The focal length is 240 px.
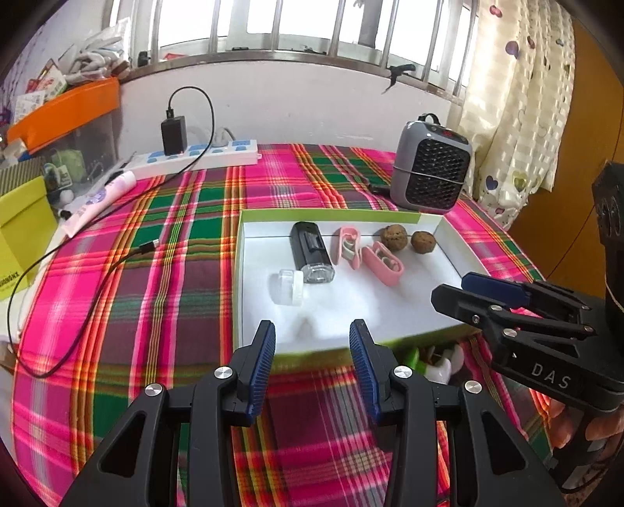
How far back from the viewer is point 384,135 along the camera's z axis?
567 millimetres

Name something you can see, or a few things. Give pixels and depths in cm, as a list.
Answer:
- plaid cloth (164, 273): 19.6 cm
- heater (431, 178): 28.2 cm

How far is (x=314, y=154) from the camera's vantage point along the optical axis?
448 mm

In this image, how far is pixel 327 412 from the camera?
13.5cm

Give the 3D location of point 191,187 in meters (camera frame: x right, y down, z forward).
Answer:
(-0.177, -0.113, 0.307)

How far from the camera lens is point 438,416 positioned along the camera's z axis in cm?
6.2

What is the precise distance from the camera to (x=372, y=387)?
0.240 feet

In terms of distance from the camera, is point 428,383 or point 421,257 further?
point 421,257

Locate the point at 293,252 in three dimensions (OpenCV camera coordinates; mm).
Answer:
(-18, -12, 229)

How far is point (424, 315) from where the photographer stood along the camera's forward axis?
0.648 ft

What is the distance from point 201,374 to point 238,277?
0.077 metres

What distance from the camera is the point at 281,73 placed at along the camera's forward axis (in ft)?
1.335

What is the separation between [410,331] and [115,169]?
59.7cm

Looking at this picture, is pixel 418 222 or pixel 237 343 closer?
pixel 237 343

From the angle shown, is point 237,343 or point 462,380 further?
point 462,380

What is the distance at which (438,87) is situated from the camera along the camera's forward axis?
0.494 m

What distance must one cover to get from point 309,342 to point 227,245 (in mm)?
128

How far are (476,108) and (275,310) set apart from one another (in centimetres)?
77.1
